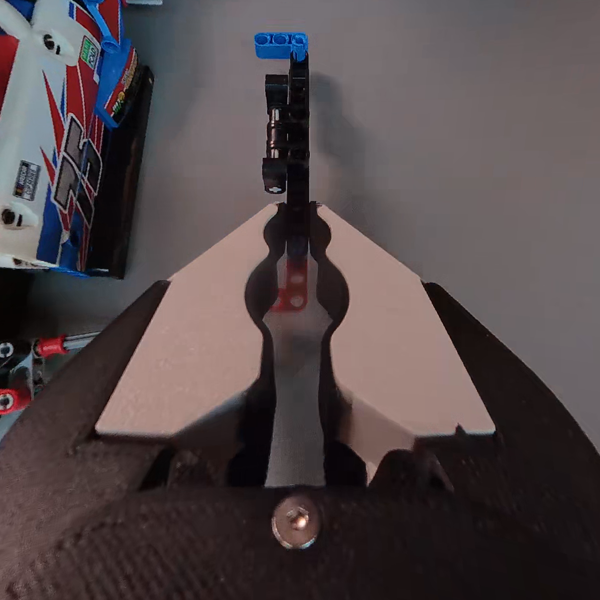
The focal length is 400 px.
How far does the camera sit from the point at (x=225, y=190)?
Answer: 17.1cm from the camera.
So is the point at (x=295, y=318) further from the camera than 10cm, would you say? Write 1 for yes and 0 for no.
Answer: 1
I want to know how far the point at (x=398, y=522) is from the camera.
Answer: The camera is 5.5cm from the point at (x=398, y=522).
